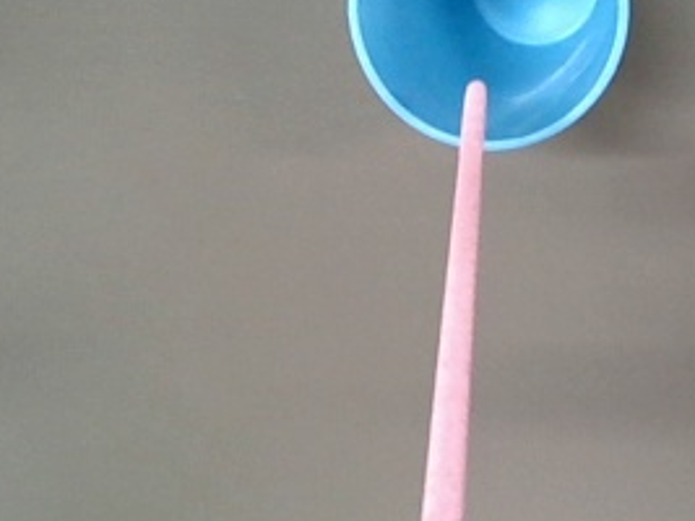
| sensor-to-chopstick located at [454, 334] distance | 204 millimeters |
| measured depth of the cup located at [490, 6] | 365 millimeters |
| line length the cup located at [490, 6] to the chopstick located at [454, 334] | 196 millimeters |
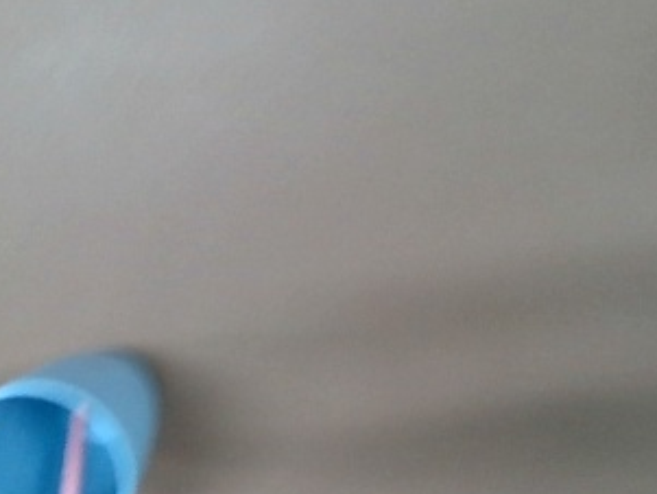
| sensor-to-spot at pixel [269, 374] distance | 434 millimeters |
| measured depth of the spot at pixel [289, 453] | 440 millimeters |
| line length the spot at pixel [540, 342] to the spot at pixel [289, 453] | 139 millimeters |
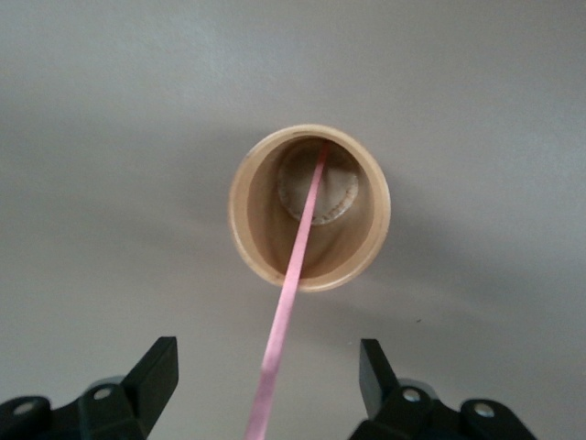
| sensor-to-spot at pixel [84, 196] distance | 316 millimeters |
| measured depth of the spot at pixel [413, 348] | 317 millimeters |
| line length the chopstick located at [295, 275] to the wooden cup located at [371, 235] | 43 millimeters |
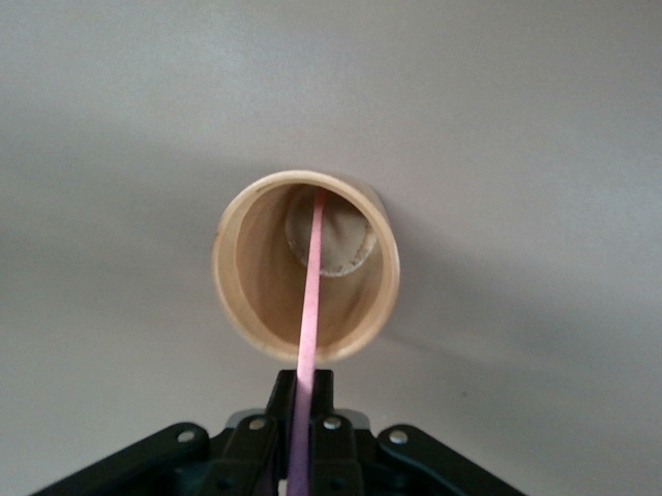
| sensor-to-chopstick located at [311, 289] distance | 191 millimeters |
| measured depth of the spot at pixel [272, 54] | 271 millimeters |
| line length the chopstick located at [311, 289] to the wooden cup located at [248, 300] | 31 millimeters |
